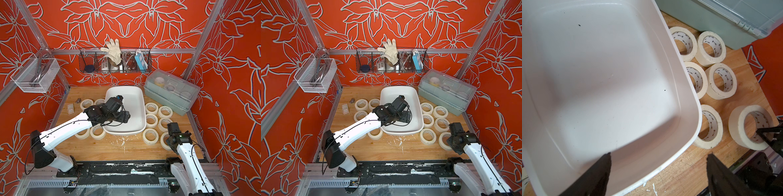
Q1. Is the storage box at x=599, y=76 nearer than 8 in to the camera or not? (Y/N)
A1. N

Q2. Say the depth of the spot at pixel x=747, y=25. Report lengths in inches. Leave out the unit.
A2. 12.7

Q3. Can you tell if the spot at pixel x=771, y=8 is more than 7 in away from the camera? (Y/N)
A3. Y

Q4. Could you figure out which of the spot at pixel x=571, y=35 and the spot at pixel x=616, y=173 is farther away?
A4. spot at pixel x=571, y=35

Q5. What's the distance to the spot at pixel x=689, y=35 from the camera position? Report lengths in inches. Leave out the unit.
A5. 14.3

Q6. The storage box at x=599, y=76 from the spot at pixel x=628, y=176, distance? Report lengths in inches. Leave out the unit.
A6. 9.2

